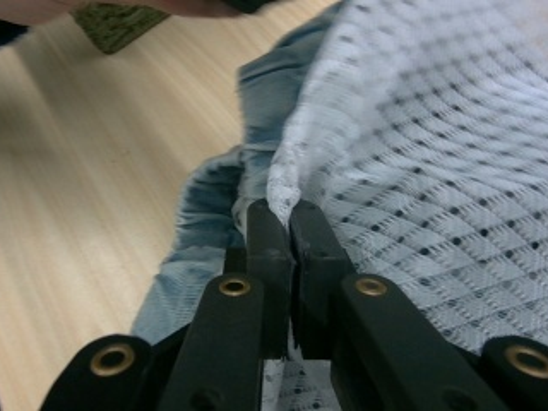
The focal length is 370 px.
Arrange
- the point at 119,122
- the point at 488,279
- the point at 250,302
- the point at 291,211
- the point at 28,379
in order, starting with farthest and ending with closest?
the point at 119,122, the point at 28,379, the point at 488,279, the point at 291,211, the point at 250,302

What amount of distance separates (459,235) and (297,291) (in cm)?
8.7

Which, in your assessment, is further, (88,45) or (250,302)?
(88,45)

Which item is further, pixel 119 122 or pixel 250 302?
pixel 119 122

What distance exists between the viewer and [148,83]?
0.883 feet

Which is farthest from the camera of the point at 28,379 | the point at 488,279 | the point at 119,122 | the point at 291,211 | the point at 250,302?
the point at 119,122

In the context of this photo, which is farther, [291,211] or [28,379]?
[28,379]

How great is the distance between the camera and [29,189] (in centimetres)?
24.5

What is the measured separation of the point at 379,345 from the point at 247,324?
0.020m

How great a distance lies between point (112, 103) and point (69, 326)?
6.15 inches

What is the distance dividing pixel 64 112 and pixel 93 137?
37 millimetres

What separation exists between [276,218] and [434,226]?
0.075 meters

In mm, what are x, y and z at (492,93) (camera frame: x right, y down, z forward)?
(101, -52, 179)

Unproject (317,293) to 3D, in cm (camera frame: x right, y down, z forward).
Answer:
(0.9, 1.8, 7.7)

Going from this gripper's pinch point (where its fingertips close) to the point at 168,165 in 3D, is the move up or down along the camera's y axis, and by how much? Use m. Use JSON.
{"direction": "up", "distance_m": 0.033}

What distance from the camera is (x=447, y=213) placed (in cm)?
14.2

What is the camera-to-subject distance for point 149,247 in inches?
8.79

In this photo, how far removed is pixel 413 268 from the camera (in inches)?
5.40

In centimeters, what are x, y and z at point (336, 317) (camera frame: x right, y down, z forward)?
(1.2, 2.1, 7.2)

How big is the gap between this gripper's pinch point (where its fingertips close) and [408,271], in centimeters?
5.6

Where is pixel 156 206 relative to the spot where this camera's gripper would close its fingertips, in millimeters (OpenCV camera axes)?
(-76, -6, 120)

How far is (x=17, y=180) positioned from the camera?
248 mm

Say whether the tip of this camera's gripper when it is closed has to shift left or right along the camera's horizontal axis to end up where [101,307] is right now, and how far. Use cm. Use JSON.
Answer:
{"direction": "left", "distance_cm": 10.2}

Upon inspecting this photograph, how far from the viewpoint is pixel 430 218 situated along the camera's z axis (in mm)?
141

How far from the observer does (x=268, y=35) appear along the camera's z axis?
278 millimetres

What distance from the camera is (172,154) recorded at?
24.5cm

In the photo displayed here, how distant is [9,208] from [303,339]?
0.819 ft
